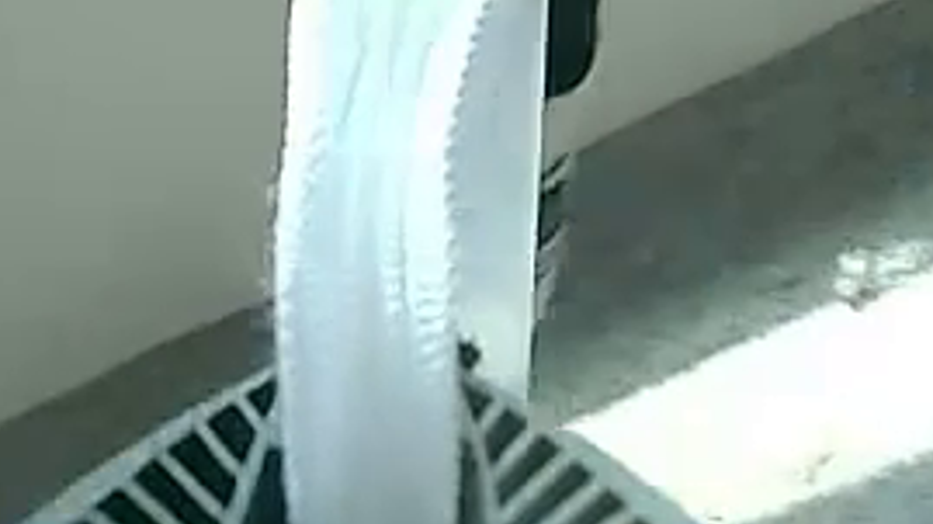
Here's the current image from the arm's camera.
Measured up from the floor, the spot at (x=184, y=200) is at 5 centimetres.
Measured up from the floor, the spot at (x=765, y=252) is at 0 centimetres.
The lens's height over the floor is 28 centimetres.
